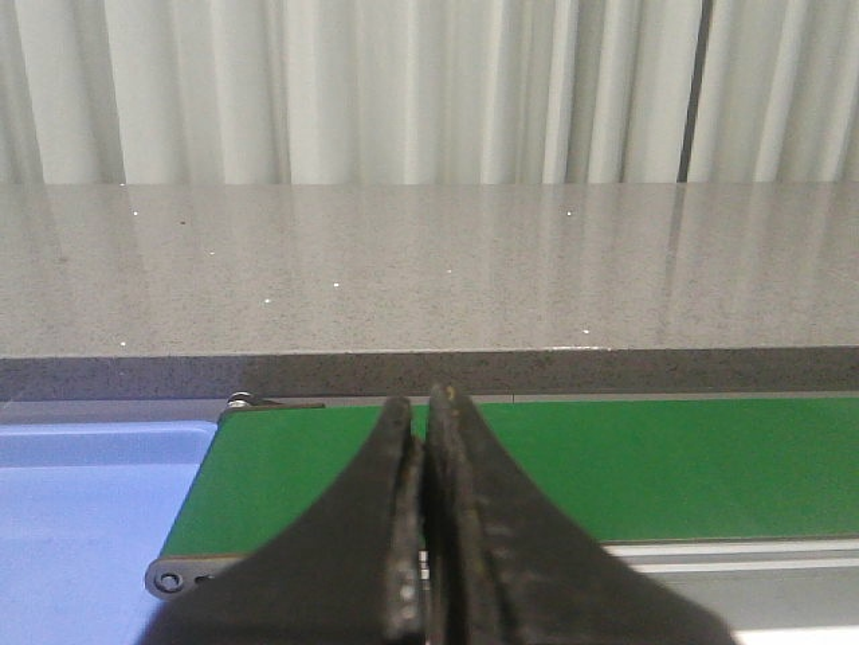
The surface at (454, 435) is 183 millimeters above the countertop.
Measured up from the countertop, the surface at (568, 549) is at 189 millimeters.
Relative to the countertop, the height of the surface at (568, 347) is 0 millimeters.
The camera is 241 millimeters above the countertop.
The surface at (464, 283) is 0 millimeters above the countertop.
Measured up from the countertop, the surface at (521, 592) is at 191 millimeters.
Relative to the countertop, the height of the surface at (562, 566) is 190 millimeters.
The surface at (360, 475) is 185 millimeters above the countertop.
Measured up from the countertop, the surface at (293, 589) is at 193 millimeters.
